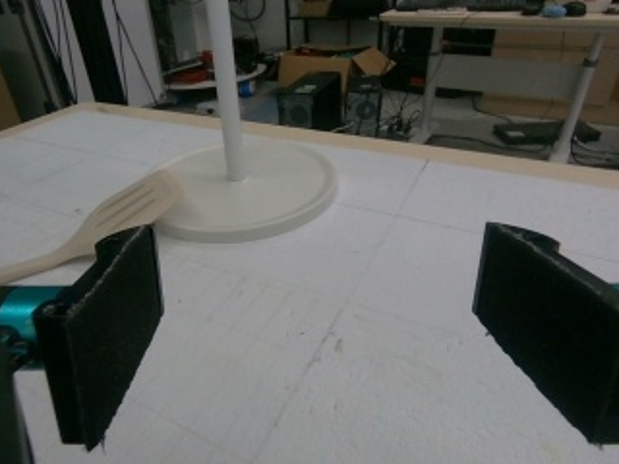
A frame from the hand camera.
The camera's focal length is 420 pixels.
Is the surface at [223, 275] nearer the camera than the surface at [198, 122], or is it the reverse? Return JSON.
Answer: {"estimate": "surface at [223, 275]"}
Is the surface at [105, 29] nearer the camera than the surface at [169, 267], or is it the reverse? Return JSON.
Answer: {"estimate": "surface at [169, 267]"}
Is the surface at [269, 62] nearer the camera than the surface at [571, 33], or is it the reverse? Return JSON.
Answer: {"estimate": "surface at [571, 33]"}
depth from camera for the surface at [273, 374]
Give it in centimeters. Return JSON.
Answer: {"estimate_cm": 24.5}
Based on this photo, what's the distance between the surface at [269, 62] and the surface at [198, 122] in centimeters? Return JSON.
Answer: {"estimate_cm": 319.2}
If you measured straight from the surface at [273, 374] to the surface at [169, 267] with a ruler, what would you get in centimeters? Return JSON.
Answer: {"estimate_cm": 13.7}
